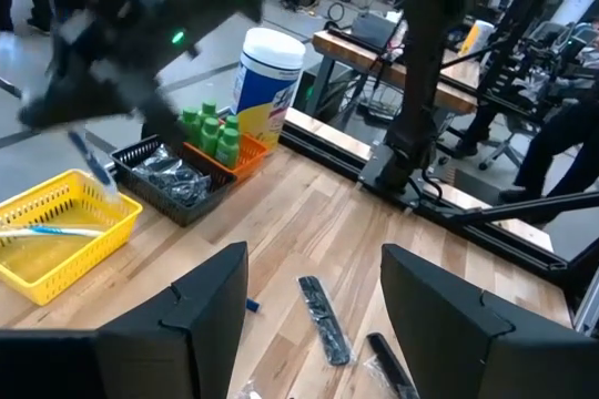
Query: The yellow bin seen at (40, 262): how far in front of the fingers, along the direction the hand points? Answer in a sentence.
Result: Depth-wise, along the approach, the yellow bin seen at (40, 262) lies in front of the fingers by 26 centimeters.
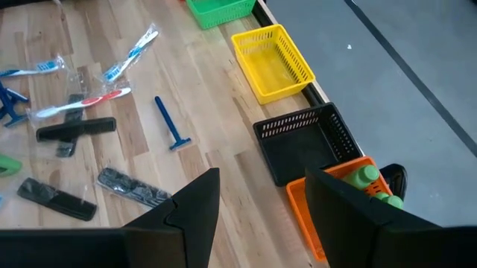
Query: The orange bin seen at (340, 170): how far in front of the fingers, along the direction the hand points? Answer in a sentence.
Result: Depth-wise, along the approach, the orange bin seen at (340, 170) lies in front of the fingers by 24 centimeters.
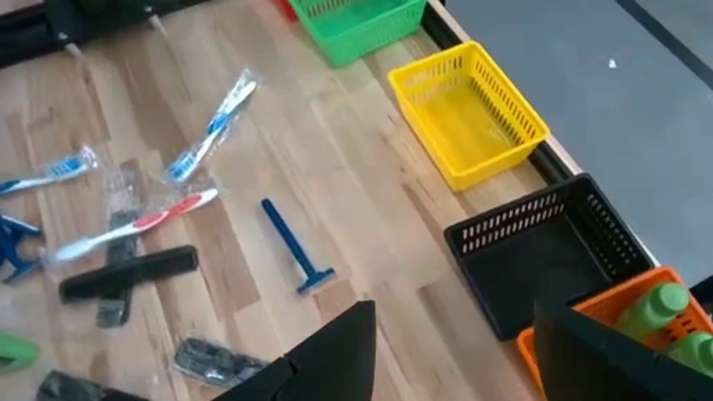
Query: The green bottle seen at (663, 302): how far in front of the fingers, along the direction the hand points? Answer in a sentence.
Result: Depth-wise, along the approach, the green bottle seen at (663, 302) lies in front of the fingers by 19 centimeters.
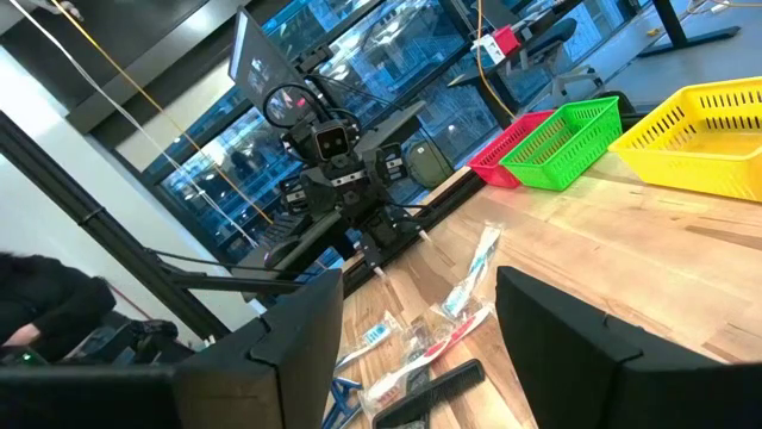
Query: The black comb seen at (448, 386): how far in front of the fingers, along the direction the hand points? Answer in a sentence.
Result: Depth-wise, along the approach, the black comb seen at (448, 386) lies in front of the fingers by 20 centimeters.
